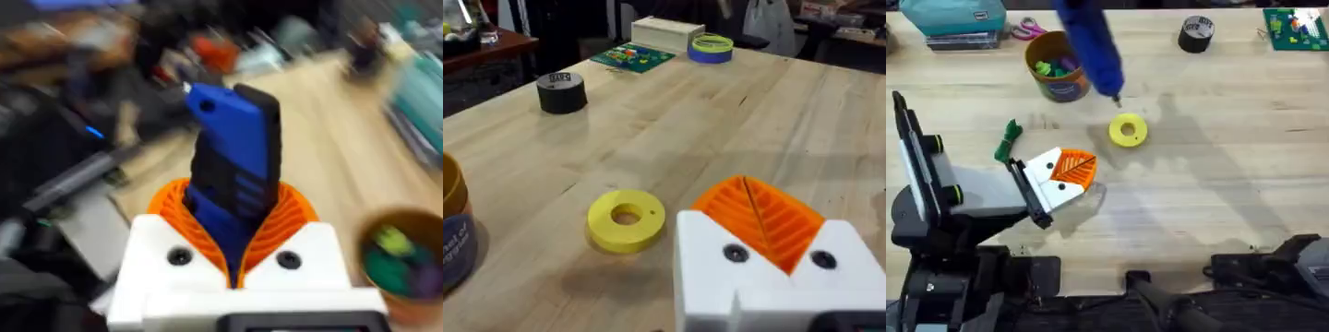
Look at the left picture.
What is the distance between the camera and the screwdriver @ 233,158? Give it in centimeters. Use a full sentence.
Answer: Along the camera's viewing axis, the screwdriver @ 233,158 is 15 centimeters out.
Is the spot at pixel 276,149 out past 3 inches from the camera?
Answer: yes
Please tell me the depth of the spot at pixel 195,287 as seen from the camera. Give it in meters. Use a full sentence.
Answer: Relative to the camera, the spot at pixel 195,287 sits at a depth of 0.11 meters.
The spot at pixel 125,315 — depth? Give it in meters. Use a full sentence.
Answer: Relative to the camera, the spot at pixel 125,315 sits at a depth of 0.10 meters.
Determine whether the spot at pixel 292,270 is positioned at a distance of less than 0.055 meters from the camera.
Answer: no
